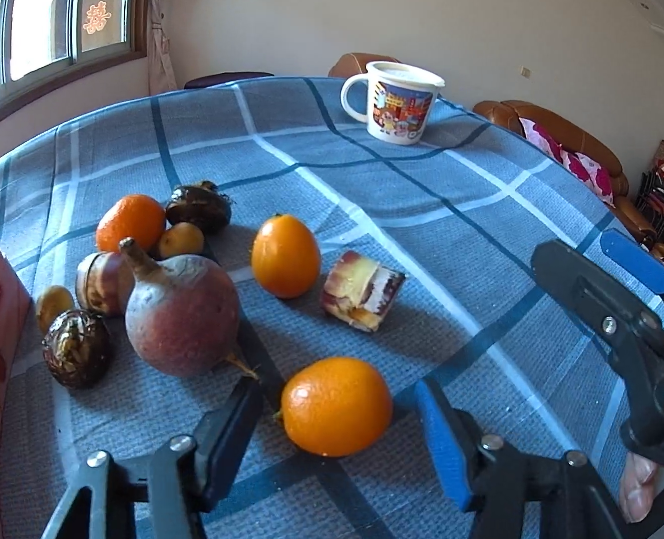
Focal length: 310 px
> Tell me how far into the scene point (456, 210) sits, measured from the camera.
About 25.6 cm.
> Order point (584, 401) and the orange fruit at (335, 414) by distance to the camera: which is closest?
The orange fruit at (335, 414).
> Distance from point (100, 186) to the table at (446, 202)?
About 32.7 cm.
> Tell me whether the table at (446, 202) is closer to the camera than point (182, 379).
No.
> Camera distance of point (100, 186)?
About 22.3 cm.
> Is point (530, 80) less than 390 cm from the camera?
Yes.
